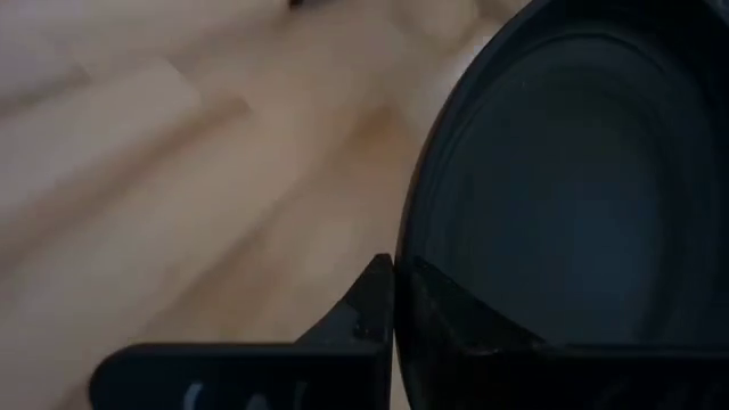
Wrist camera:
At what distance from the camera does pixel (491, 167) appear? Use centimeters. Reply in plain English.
From where the picture was taken, pixel (491, 167) is about 13.4 cm away.
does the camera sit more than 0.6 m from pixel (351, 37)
No.
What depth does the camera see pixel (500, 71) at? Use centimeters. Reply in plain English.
Pixel (500, 71) appears at a camera distance of 12.8 cm.
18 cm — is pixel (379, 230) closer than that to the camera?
No.
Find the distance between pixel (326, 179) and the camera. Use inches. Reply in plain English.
The distance between the lens and pixel (326, 179) is 12.1 in.
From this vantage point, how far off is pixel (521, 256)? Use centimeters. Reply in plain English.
The distance from the camera to pixel (521, 256) is 14.2 cm.
